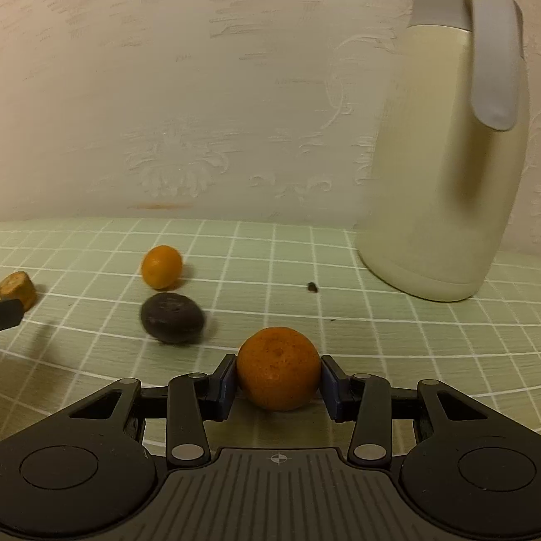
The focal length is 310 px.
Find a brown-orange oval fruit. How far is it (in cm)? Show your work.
Position in the image: (278, 365)
Opposite edges: (236, 369), (320, 369)
Span in pixels = 320 - 236 = 84 px
Physical span ≈ 3.5 cm
Depth = focal length · physical span / span in pixels = 310 · 3.5 / 84 = 12.9 cm
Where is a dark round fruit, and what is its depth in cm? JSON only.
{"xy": [169, 316], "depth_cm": 18.0}
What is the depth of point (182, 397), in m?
0.081
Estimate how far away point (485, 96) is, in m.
0.111
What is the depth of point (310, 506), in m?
0.043
